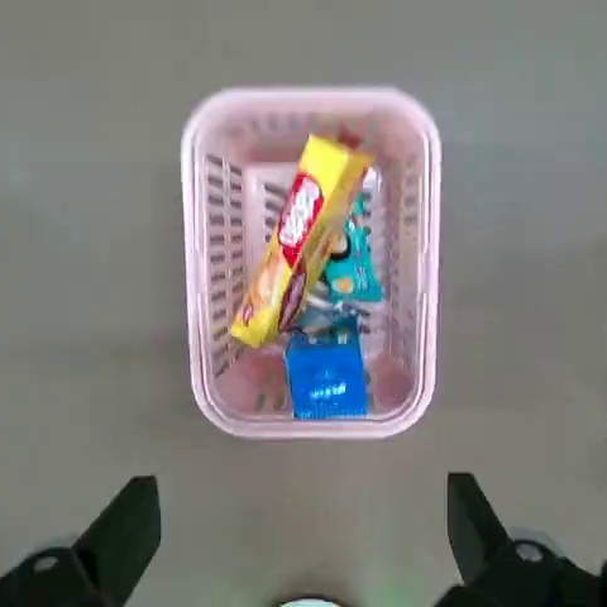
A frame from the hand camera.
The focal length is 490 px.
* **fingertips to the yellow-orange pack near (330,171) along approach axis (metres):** 0.259
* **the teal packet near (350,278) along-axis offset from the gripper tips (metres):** 0.354
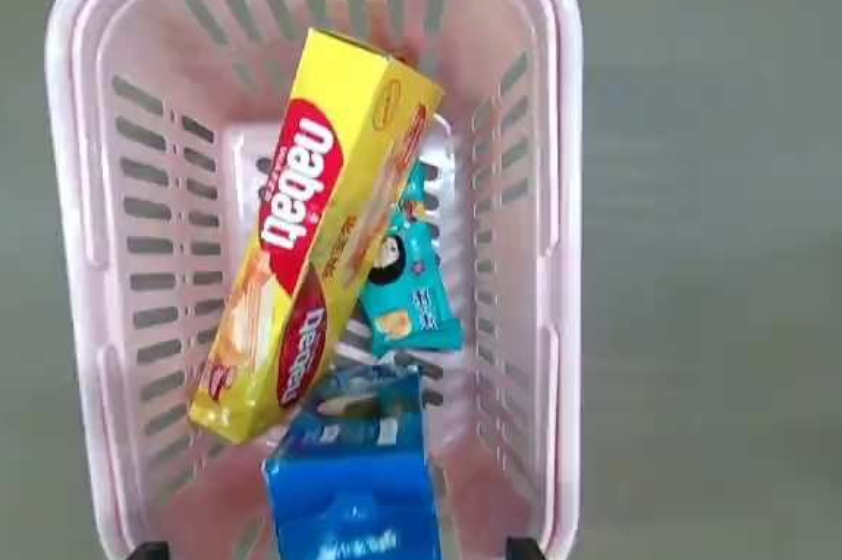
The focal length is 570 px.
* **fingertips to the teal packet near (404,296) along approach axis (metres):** 0.185
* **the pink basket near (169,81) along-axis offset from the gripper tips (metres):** 0.141
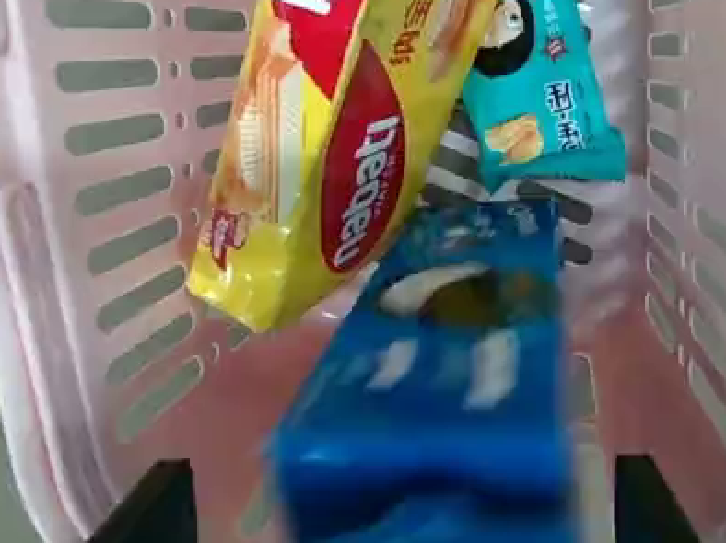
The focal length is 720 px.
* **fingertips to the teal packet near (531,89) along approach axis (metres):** 0.111
